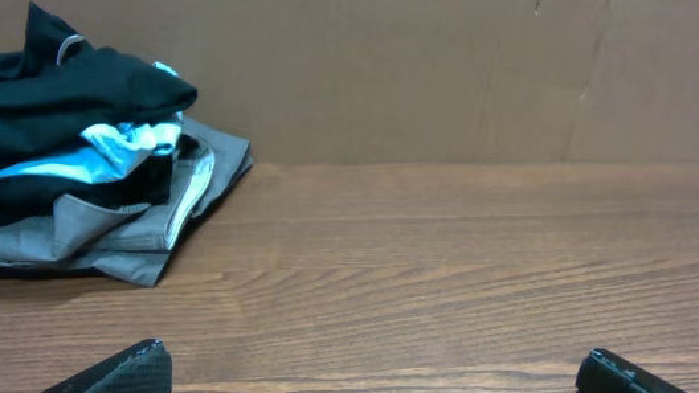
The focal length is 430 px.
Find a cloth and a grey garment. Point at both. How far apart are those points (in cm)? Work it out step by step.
Cloth: at (101, 163), depth: about 33.0 cm
Grey garment: at (118, 242), depth: about 35.1 cm
Offset across the image: about 6.3 cm
Depth offset = 35.1 - 33.0 = 2.1 cm
Straight-line distance = sqrt(offset across the image^2 + depth offset^2) = sqrt(6.3^2 + 2.1^2) = 6.6 cm
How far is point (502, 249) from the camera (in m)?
0.440
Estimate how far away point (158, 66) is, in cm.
46.6
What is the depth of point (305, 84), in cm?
55.5
